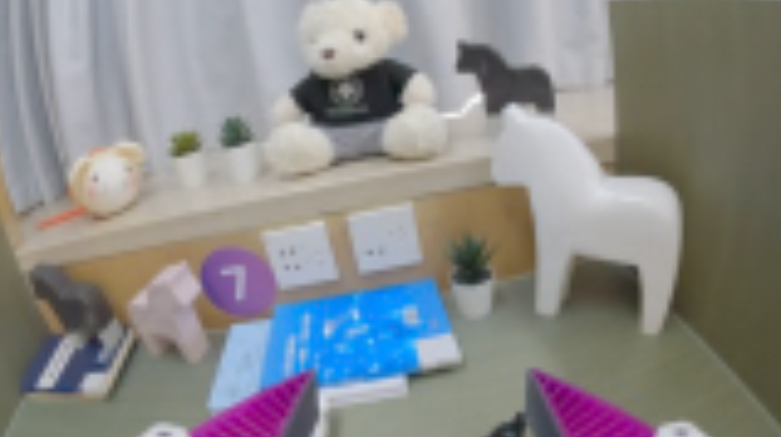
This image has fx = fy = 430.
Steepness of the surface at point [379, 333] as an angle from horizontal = 2°
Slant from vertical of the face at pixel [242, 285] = 2°
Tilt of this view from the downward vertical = 66°
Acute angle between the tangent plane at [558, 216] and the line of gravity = 1°
